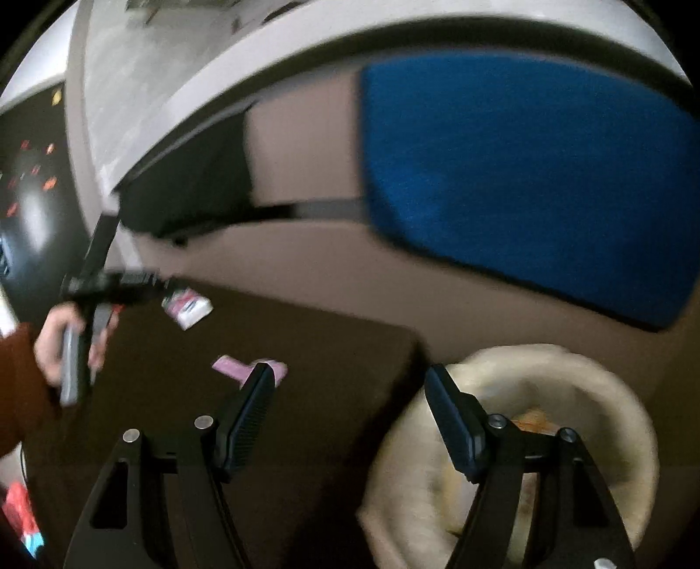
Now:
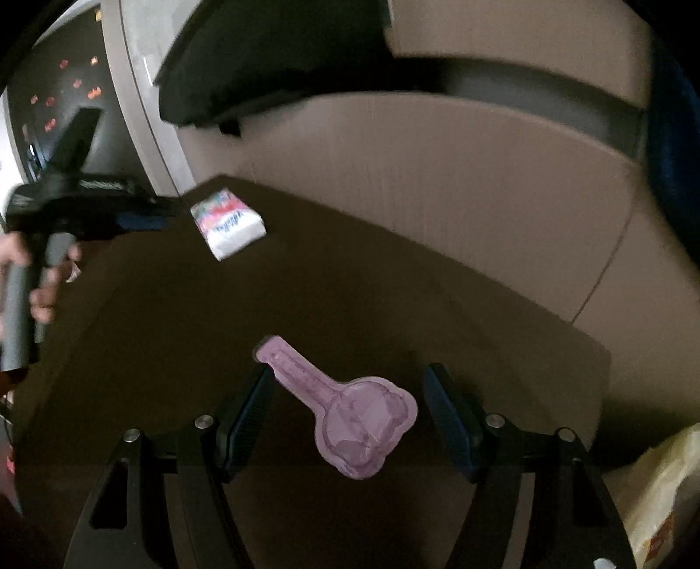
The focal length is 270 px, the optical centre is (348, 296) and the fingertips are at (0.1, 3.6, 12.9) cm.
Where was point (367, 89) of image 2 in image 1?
[255, 220]
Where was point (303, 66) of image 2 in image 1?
[221, 211]
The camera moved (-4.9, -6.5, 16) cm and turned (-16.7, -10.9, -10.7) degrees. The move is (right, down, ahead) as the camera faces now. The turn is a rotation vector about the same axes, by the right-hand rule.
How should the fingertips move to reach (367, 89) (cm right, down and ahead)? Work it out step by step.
In image 1: (255, 220)
Lens distortion: too large to triangulate
Depth by eye ≈ 15.2 cm
Right of the camera ≈ 1.4 cm
Down from the camera ≈ -15.0 cm
From the fingertips = (right, down, depth) − fingertips = (1.4, -15.0, 15.2) − (0.1, 3.6, 12.9) = (1.3, -18.6, 2.3) cm
Between the fingers? no
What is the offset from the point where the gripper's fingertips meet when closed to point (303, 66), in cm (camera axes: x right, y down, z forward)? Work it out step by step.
In image 1: (221, 211)
Lens distortion: too large to triangulate
Depth by eye ≈ 14.5 cm
Right of the camera ≈ -3.3 cm
Down from the camera ≈ -17.2 cm
From the fingertips = (right, down, depth) − fingertips = (-3.3, -17.2, 14.5) − (0.1, 3.6, 12.9) = (-3.4, -20.8, 1.6) cm
Between the fingers? no
